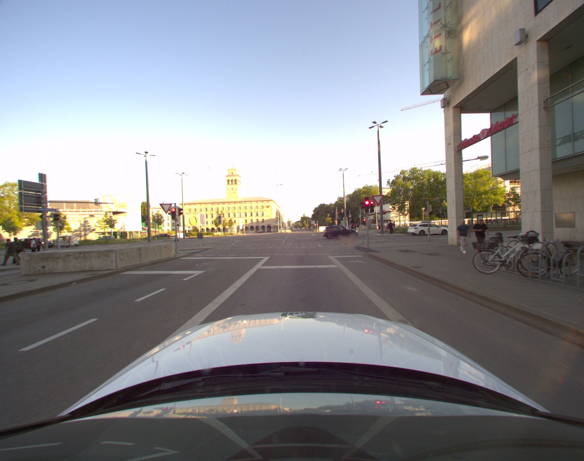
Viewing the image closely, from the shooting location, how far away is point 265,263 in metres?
10.0

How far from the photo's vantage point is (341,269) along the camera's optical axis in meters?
8.06

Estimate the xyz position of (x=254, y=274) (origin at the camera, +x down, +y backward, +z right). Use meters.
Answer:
(1.56, -7.60, -1.46)

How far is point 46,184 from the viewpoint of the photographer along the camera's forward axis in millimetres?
20951

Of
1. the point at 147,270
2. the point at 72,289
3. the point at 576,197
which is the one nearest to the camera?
the point at 72,289

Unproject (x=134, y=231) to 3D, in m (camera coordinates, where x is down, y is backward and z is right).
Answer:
(0.72, -71.72, -53.12)

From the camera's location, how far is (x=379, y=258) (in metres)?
10.5

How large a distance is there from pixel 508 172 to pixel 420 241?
737 cm

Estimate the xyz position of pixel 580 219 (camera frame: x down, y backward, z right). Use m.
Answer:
(-0.54, -12.81, 16.70)

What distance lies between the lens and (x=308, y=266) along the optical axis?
29.9ft

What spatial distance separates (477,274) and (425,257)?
3.82m

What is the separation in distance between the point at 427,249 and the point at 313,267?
847 cm

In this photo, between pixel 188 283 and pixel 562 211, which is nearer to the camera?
pixel 188 283

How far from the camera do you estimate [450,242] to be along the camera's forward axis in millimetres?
15315

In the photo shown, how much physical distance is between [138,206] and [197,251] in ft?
244

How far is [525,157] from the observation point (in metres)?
10.1

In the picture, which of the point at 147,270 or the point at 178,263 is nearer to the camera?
the point at 147,270

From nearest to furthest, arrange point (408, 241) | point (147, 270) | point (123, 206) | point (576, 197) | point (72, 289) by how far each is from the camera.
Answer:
1. point (72, 289)
2. point (147, 270)
3. point (576, 197)
4. point (408, 241)
5. point (123, 206)

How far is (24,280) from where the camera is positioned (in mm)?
7285

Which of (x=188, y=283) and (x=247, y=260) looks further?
(x=247, y=260)

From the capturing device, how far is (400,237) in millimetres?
24439

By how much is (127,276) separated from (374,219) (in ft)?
250

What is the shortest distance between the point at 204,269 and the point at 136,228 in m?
80.8
